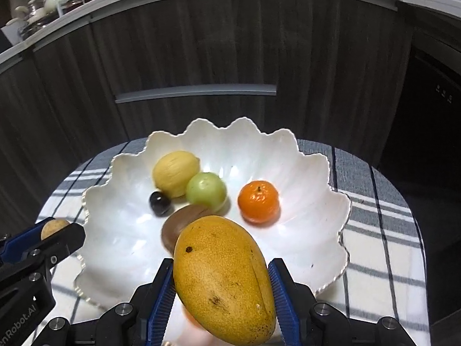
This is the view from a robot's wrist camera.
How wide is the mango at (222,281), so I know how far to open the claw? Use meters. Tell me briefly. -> Just about 0.042 metres.
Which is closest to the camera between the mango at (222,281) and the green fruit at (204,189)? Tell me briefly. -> The mango, it seems.
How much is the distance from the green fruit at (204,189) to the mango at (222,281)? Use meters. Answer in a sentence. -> They're about 0.171 metres apart.
